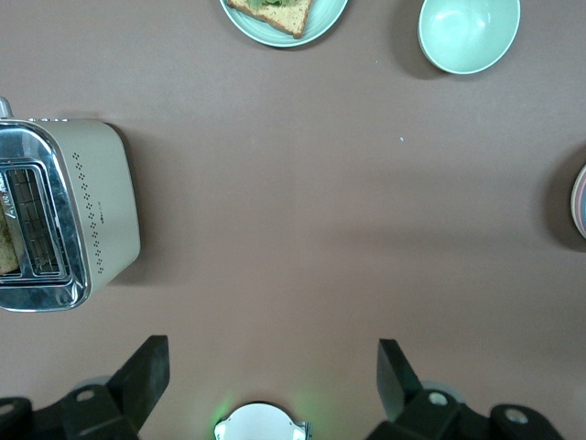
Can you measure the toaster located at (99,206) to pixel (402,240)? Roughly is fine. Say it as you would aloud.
Forty-eight centimetres
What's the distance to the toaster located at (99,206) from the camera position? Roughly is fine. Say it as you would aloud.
Forty-nine centimetres
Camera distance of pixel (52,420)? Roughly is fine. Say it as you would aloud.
Ten centimetres
